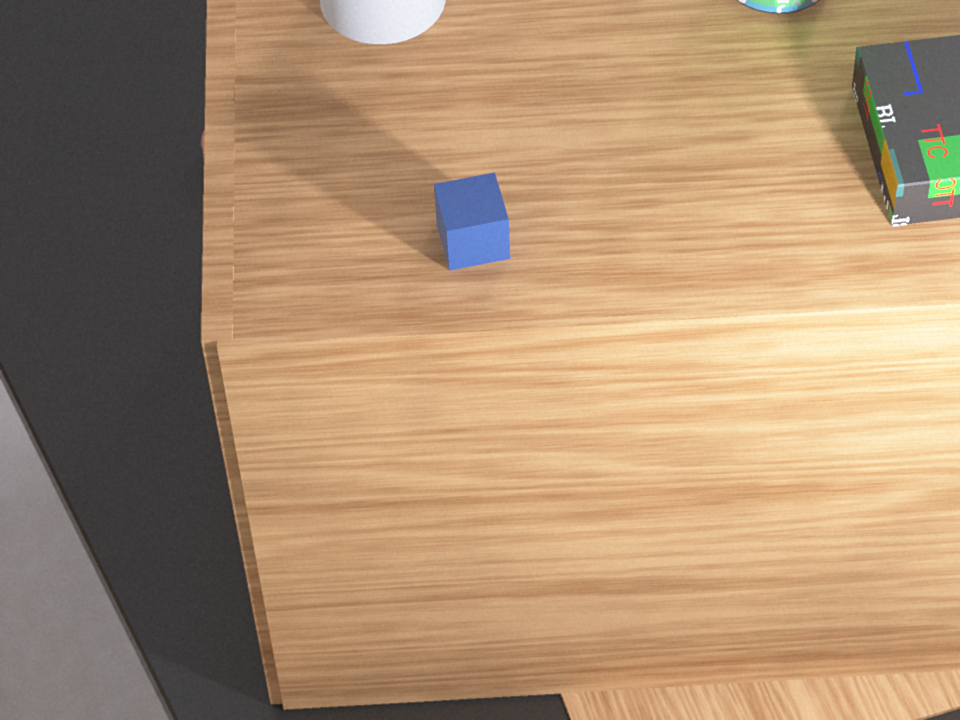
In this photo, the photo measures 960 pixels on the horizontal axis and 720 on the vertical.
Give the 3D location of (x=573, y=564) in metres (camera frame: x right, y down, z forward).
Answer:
(0.046, 0.100, 1.325)

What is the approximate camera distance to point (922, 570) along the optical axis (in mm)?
1345

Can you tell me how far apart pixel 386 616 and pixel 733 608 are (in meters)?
0.175

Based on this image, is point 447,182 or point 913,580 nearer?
point 447,182

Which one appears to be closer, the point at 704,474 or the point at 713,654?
the point at 704,474

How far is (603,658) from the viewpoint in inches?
55.08

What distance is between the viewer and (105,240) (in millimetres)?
1623

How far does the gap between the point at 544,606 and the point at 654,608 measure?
56 millimetres

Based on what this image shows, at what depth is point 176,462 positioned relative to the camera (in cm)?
152.5

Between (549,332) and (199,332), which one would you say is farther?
(199,332)

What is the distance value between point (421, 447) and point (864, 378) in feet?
0.666

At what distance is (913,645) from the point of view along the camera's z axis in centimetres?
140.4

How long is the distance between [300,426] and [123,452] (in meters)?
0.334

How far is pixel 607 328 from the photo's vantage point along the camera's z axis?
3.846 feet

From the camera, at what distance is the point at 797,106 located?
124.1 cm

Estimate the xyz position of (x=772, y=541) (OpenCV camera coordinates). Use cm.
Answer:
(14.2, 8.8, 131.7)

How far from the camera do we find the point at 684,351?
3.899 ft
